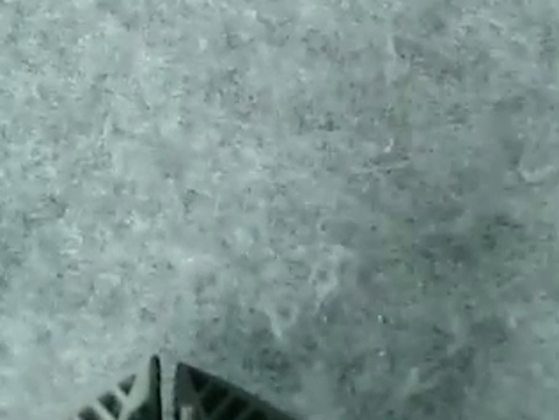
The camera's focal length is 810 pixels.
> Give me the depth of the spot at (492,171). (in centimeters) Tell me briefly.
Around 17.2 centimetres.
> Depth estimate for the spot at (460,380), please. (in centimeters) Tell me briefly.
16.4 centimetres or so.
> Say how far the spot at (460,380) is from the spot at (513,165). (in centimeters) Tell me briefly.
Best guess: 4.6 centimetres.
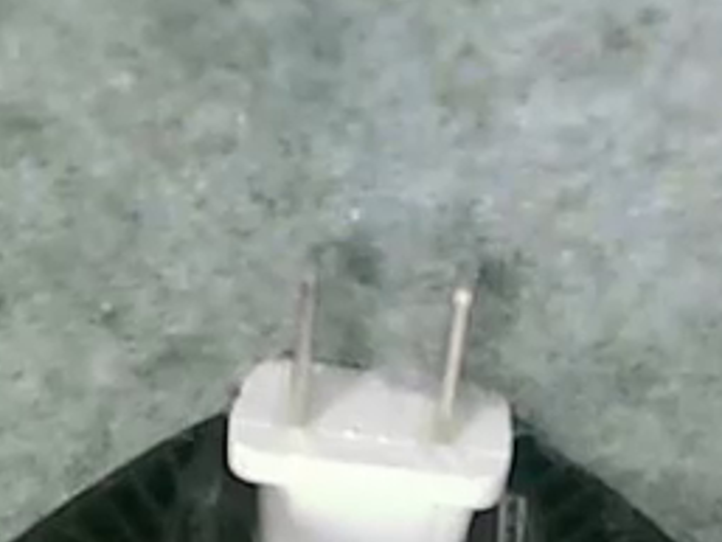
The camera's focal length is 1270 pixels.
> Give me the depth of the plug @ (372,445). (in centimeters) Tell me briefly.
Around 11.9 centimetres.
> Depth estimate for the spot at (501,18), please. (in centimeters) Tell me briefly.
12.0 centimetres or so.
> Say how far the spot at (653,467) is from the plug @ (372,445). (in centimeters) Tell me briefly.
Best guess: 4.0 centimetres.
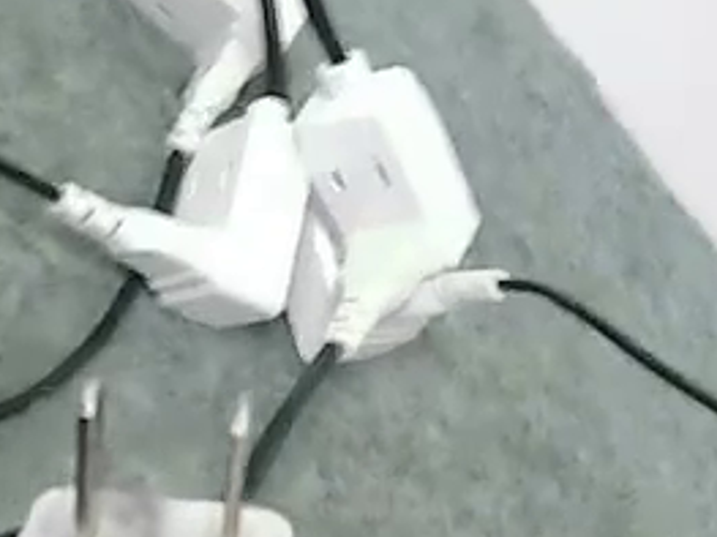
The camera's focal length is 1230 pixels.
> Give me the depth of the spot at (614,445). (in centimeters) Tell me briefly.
Around 39.3 centimetres.
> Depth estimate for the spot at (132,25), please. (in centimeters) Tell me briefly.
33.2 centimetres or so.
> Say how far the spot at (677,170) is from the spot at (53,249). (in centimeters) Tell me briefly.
Best guess: 26.5 centimetres.
